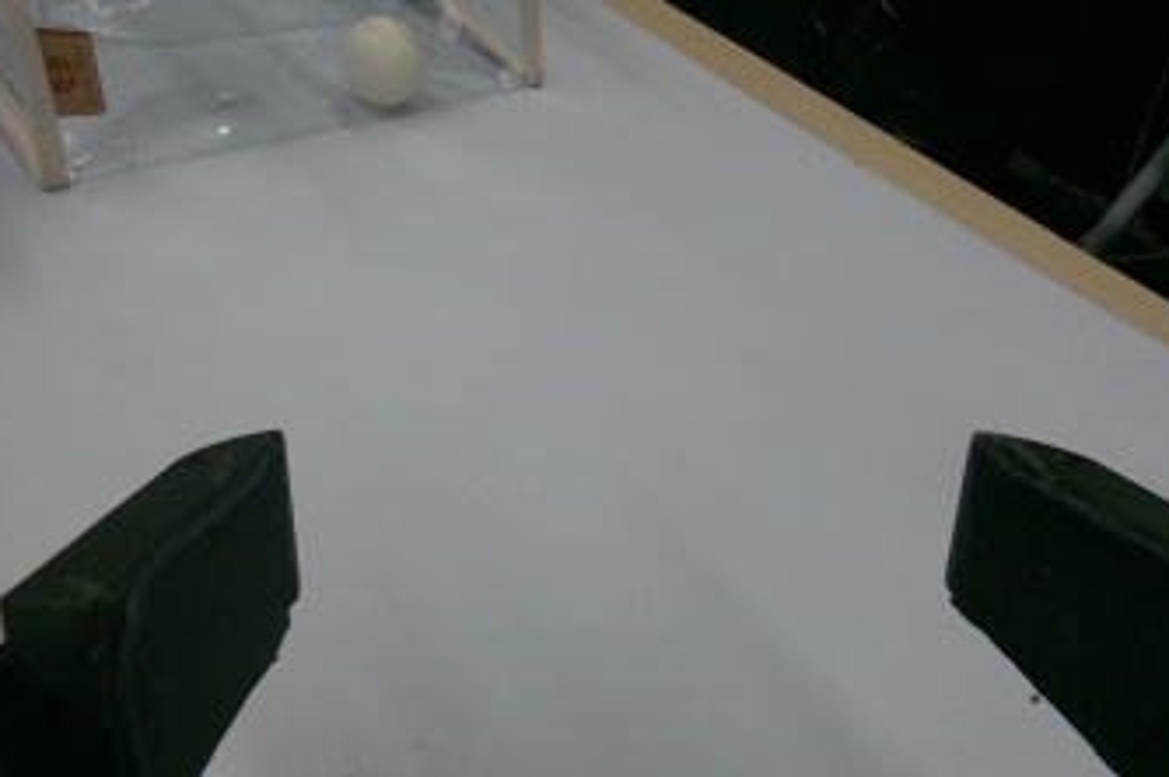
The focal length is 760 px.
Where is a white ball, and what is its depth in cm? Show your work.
Pixel: (383, 54)
Edge pixels: (344, 61), (425, 61)
Apparent span = 425 - 344 = 81 px
Physical span ≈ 3.8 cm
Distance = focal length · physical span / apparent span = 760 · 3.8 / 81 = 35.7 cm
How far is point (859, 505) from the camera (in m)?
0.25
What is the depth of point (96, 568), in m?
0.06
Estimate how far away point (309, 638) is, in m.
0.19
